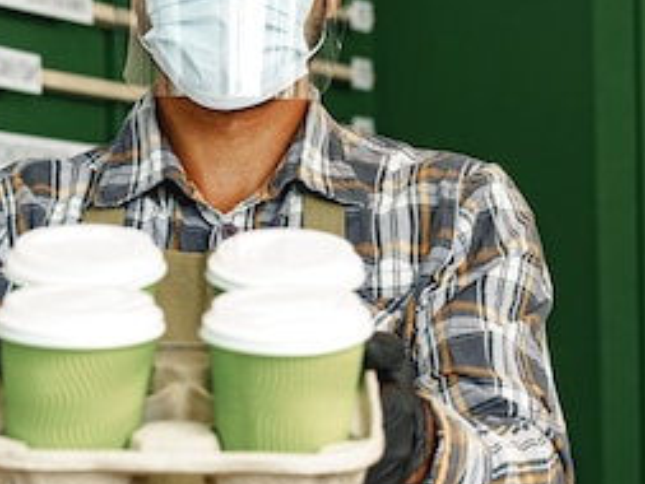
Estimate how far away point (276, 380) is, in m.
1.202
